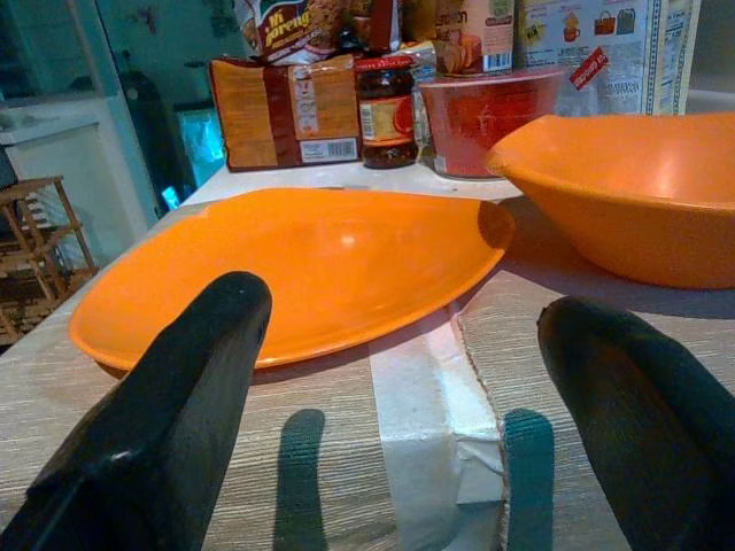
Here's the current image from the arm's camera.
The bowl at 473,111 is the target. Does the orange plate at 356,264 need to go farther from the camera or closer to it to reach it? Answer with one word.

farther

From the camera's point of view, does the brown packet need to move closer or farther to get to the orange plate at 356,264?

closer

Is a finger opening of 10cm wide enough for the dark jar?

yes

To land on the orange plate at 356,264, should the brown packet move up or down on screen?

down

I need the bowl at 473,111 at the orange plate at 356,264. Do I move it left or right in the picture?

left

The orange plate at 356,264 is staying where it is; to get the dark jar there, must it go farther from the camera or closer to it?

closer

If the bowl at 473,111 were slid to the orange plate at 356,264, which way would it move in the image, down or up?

down

